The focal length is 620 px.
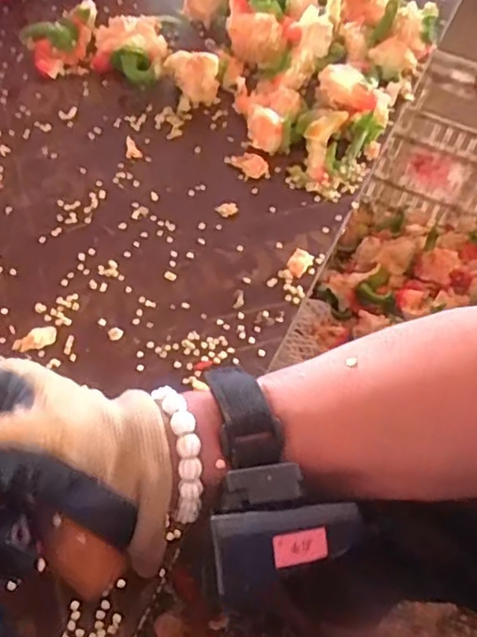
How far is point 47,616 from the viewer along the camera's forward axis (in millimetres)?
299

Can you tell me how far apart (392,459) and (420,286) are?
51.1 cm

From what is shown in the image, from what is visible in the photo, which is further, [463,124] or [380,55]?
[463,124]

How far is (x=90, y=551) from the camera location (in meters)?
0.258

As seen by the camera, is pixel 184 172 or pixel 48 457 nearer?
pixel 48 457

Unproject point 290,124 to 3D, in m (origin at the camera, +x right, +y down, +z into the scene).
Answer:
(0.037, -0.143, 0.484)

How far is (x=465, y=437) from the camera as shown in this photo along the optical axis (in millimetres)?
284

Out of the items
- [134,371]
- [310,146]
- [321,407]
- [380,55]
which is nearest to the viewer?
[321,407]

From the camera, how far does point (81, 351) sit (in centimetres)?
38.7

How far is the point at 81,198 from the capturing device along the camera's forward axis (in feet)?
1.487

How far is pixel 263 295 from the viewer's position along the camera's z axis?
42.6cm

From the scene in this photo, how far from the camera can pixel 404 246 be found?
30.87 inches

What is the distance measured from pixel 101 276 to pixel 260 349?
4.67 inches

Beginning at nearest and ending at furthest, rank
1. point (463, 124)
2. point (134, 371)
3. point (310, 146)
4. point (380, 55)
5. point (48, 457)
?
1. point (48, 457)
2. point (134, 371)
3. point (310, 146)
4. point (380, 55)
5. point (463, 124)

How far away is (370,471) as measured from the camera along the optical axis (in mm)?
288

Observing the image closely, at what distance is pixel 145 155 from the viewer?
0.483 m

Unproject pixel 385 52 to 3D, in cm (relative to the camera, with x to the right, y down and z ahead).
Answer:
(11.9, -21.6, 54.8)

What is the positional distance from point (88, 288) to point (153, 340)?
0.194ft

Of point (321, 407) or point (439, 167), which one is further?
point (439, 167)

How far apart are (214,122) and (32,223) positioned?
6.66 inches

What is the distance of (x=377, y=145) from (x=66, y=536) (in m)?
0.382

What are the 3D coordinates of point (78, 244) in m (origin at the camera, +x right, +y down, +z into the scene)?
(-0.112, -0.051, 0.431)

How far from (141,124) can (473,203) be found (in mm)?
567
